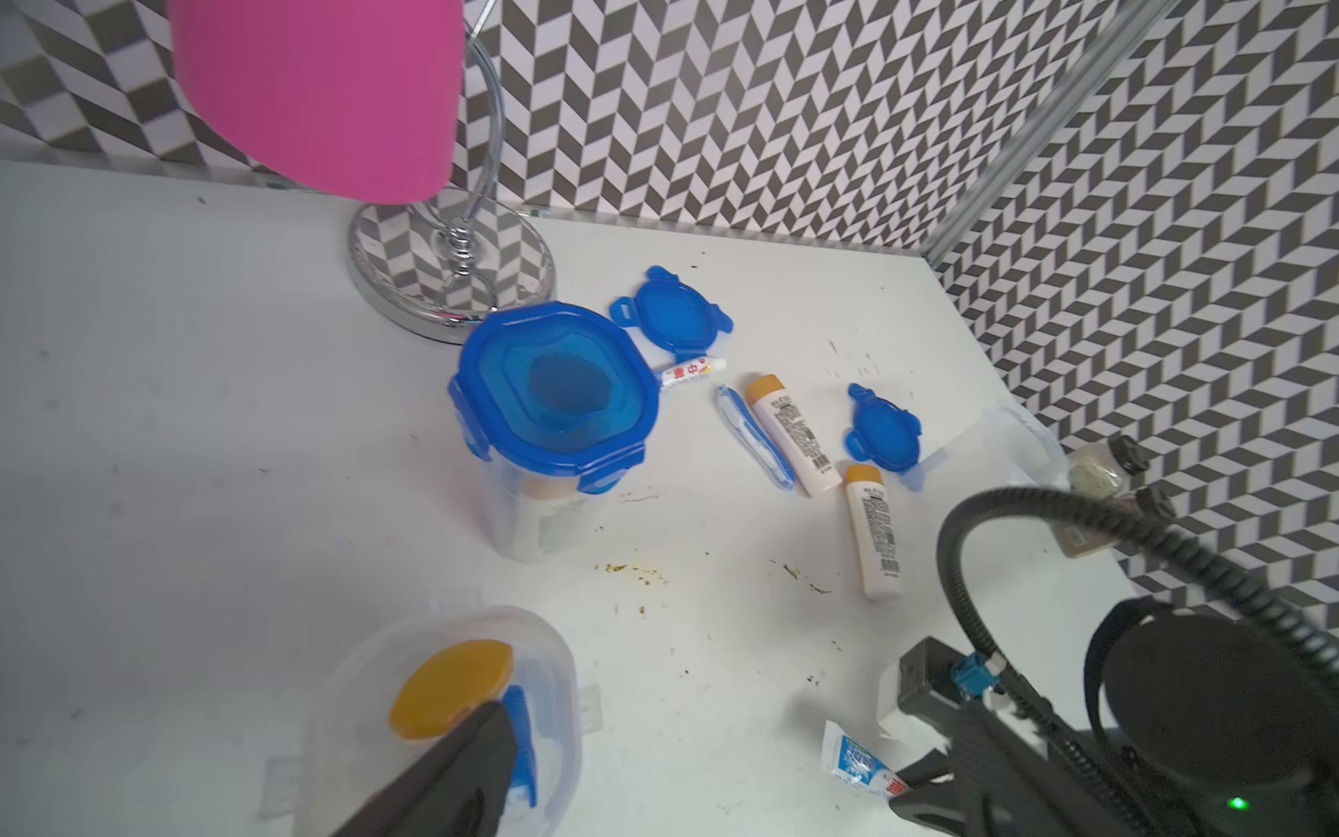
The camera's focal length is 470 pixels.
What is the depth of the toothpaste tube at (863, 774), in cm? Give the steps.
True size ~ 5.4 cm
Endpoints: (823, 740), (890, 797)
Size in the image = sqrt((890 - 823)**2 + (797 - 740)**2) = 88 px
Depth = focal length * true size / size in the image = 470 * 5.4 / 88 = 28.8 cm
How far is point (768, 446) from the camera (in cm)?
43.0
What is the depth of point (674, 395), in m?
0.428
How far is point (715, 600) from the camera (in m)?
0.354
